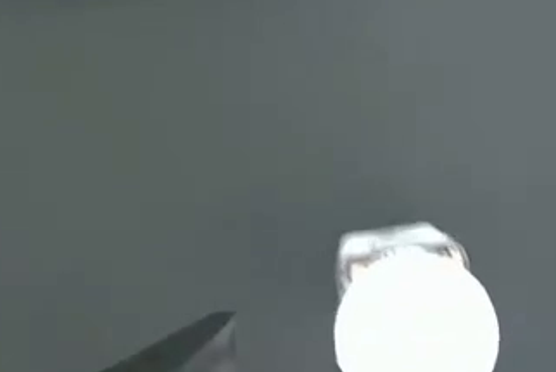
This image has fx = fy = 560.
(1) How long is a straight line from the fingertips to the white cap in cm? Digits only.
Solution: 4.3
